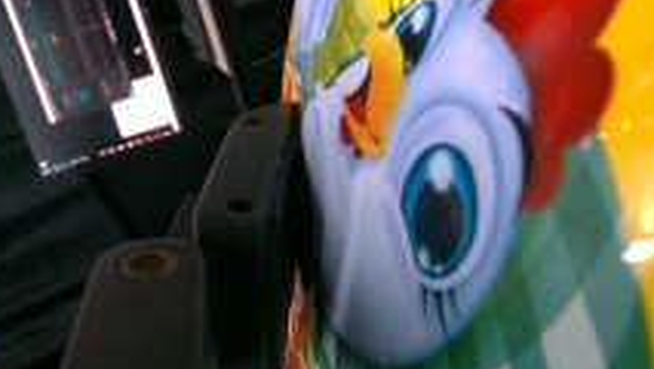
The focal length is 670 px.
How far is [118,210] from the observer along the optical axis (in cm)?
187.6

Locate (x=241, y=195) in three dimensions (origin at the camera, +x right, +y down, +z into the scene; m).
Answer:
(-0.013, 0.002, 0.101)

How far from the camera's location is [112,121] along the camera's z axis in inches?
65.92

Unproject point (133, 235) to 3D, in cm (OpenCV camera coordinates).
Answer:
(-56.3, 14.7, 198.1)

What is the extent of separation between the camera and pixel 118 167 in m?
1.731

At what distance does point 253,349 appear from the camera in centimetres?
10.0

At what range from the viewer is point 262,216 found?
0.315 ft

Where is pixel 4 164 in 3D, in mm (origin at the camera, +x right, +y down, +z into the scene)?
(-993, -64, 2096)

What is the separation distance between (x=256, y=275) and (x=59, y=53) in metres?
1.688

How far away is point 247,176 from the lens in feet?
0.347

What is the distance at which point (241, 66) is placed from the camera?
1207 mm

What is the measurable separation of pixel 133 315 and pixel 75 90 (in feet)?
5.557

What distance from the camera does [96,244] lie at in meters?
2.218

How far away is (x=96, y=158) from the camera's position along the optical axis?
1691 millimetres
